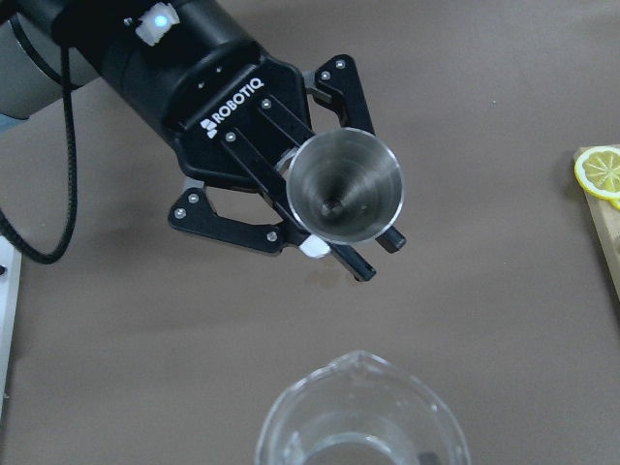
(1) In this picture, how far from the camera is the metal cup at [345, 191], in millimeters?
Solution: 222 mm
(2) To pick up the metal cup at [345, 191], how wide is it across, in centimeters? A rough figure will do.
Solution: 5 cm
